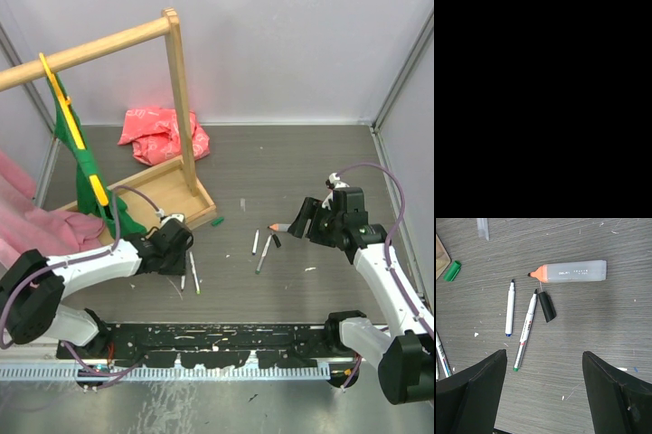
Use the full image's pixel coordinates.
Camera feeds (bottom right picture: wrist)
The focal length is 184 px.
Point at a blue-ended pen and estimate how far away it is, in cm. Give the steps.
Location: (509, 308)
Endpoints: (508, 336), (513, 279)
Size in the image = sqrt((513 - 508)^2 + (336 - 279)^2) = 57 px
Actual size: about 8.7 cm
Distance from the camera = focal length * actual size / size in the image = 184 * 8.7 / 57 = 28.1 cm
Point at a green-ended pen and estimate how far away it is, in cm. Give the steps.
Location: (525, 332)
Endpoints: (515, 370), (536, 289)
Size in the image = sqrt((536 - 515)^2 + (370 - 289)^2) = 84 px
Actual size: about 13.2 cm
Distance from the camera = focal length * actual size / size in the image = 184 * 13.2 / 84 = 28.9 cm
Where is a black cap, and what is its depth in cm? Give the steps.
Location: (547, 307)
Endpoints: (542, 292), (551, 319)
Size in the image = sqrt((551 - 542)^2 + (319 - 292)^2) = 28 px
Actual size: about 3.9 cm
Distance from the camera = focal length * actual size / size in the image = 184 * 3.9 / 28 = 25.6 cm
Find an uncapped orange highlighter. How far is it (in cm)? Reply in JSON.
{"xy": [572, 271], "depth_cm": 22.1}
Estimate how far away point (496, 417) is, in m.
0.352
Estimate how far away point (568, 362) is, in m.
0.264
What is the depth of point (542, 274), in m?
0.237
